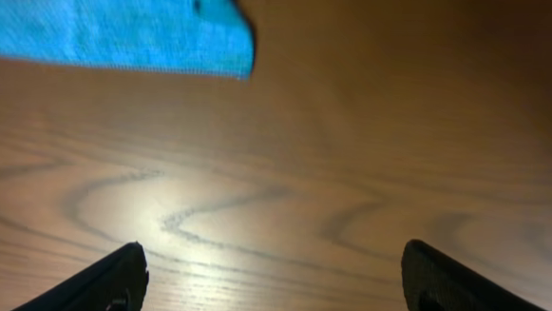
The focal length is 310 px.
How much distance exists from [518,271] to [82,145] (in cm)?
39.7

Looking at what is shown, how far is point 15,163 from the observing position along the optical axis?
263mm

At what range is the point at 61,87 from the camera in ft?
0.832

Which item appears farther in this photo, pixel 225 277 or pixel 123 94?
pixel 225 277

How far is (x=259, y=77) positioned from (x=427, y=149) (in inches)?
5.97

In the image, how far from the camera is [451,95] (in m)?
0.253

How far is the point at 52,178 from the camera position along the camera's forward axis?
0.265m

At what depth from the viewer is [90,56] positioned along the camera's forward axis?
0.811 feet

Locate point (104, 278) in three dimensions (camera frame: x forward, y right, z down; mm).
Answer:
(72, -41, 29)

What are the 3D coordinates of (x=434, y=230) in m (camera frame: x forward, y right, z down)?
(0.270, 0.138, 0.065)

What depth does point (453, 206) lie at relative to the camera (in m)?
0.267

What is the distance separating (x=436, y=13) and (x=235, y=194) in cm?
21.9

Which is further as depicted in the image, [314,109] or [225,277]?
[225,277]

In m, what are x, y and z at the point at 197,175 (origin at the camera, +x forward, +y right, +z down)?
(0.264, -0.068, 0.017)

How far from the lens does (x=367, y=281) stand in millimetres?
277

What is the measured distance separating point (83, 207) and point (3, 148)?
86 millimetres

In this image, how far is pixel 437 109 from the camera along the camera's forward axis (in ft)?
0.837

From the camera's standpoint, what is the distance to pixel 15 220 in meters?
0.271

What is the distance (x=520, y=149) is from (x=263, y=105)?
21.7 cm

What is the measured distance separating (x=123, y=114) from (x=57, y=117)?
58 millimetres
